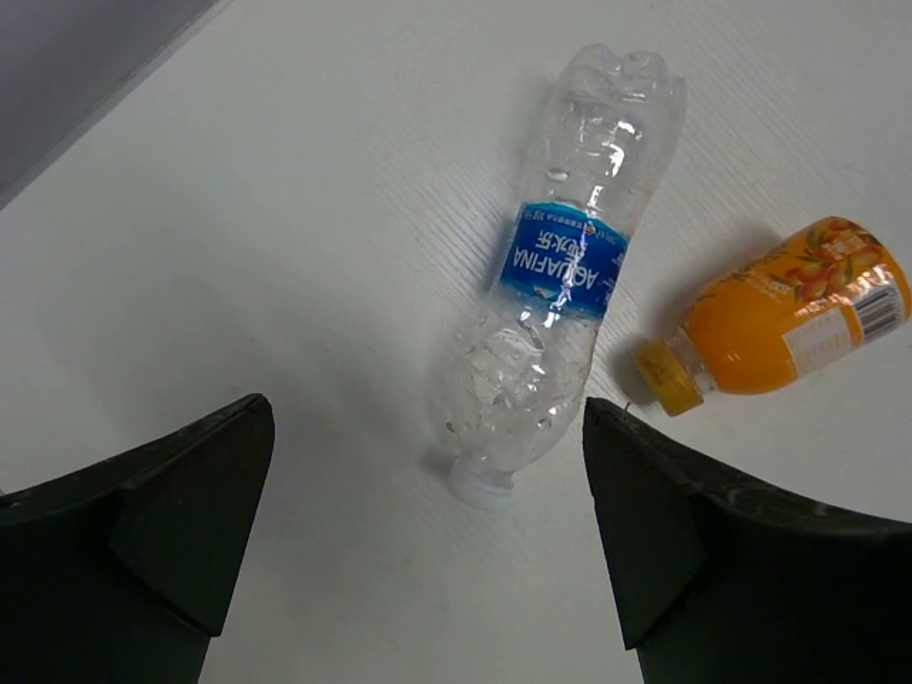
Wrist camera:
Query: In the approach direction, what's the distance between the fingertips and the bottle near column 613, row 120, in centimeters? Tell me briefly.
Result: About 16.1 centimetres.
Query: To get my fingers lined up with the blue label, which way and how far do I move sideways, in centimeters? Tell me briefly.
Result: Just about 5.8 centimetres to the right.
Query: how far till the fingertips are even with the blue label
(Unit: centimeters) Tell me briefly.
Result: About 10.9 centimetres.
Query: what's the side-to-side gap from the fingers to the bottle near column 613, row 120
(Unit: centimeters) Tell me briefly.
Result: 8.1 centimetres to the right or so.
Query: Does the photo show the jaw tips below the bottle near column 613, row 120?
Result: Yes.
